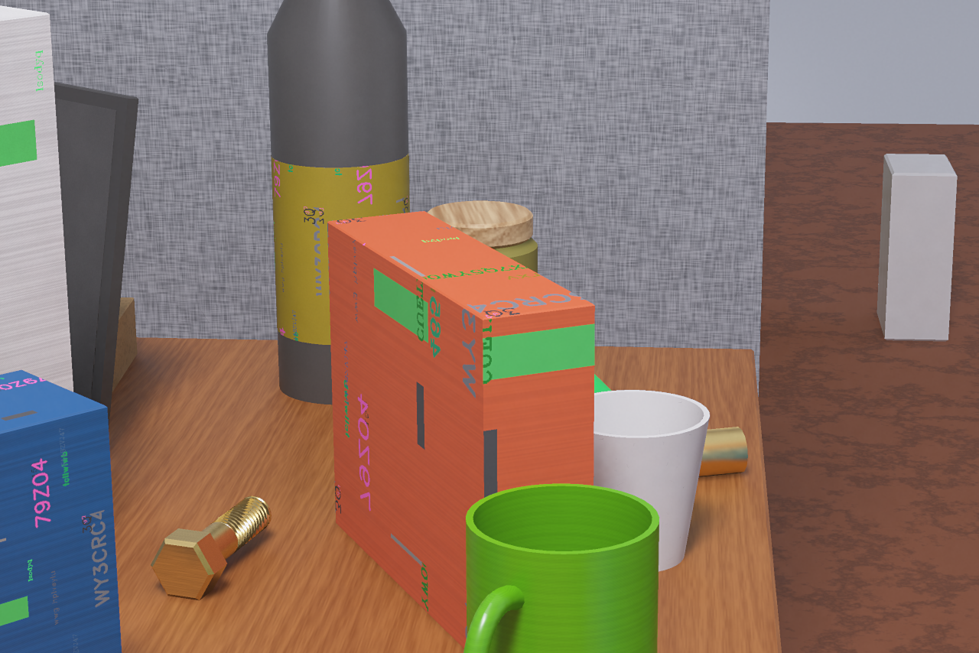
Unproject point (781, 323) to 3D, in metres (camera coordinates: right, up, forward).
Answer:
(0.516, 0.006, 3.846)

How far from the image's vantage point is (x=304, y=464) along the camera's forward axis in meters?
1.28

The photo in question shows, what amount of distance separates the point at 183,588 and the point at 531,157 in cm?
63.9

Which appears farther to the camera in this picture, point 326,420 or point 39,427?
point 326,420

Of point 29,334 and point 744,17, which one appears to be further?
point 744,17

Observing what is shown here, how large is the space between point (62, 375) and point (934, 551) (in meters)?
1.93

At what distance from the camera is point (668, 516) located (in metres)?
1.11

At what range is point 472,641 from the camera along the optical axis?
0.85 metres

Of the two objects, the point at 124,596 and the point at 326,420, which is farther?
the point at 326,420

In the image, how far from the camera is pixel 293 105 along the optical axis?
134.6cm

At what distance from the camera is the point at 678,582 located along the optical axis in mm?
1111

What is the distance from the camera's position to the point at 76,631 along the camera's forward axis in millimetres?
871

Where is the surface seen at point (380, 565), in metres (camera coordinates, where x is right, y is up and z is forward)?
(-0.057, -0.124, 1.131)

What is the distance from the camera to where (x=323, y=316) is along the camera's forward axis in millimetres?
1377

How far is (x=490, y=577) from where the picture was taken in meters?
0.88

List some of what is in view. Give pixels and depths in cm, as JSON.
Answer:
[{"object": "bolt", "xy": [207, 550], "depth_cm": 108.9}]

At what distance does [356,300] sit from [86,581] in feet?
0.94

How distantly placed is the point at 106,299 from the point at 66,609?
17.04 inches
